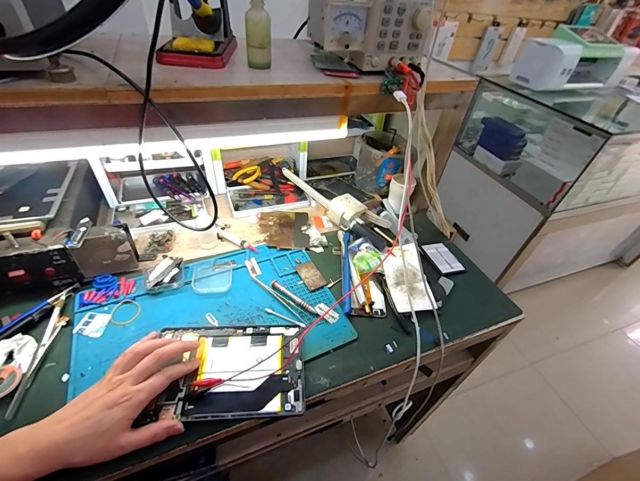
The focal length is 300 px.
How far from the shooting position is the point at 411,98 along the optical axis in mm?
479

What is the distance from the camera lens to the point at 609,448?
1072 millimetres

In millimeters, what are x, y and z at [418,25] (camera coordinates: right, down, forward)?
(148, -324, 458)

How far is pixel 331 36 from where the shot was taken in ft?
1.408

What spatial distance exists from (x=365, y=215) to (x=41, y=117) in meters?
0.529

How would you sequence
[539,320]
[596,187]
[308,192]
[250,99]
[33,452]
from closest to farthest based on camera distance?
1. [33,452]
2. [250,99]
3. [308,192]
4. [596,187]
5. [539,320]

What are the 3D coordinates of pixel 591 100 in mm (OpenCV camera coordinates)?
(1049, -540, 1173)

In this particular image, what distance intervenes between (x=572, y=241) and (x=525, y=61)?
923 millimetres

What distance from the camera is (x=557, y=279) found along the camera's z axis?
66.00 inches

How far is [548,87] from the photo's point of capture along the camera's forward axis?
1.038 meters

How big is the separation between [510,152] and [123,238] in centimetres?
125.6

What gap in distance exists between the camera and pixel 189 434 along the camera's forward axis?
1.171 feet

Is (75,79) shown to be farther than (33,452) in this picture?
Yes

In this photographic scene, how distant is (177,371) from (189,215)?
0.370 metres

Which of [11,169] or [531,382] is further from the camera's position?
[531,382]

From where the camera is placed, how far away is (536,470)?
1039mm

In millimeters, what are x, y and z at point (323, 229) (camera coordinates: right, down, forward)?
(9, -25, 660)

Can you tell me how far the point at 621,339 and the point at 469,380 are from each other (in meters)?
0.874

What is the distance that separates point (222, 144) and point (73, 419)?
0.372 metres

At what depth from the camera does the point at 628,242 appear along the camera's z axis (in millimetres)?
1698

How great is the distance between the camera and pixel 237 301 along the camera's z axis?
500 mm

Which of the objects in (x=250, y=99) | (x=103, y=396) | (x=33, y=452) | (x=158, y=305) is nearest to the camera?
(x=33, y=452)

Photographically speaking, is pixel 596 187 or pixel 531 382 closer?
pixel 596 187
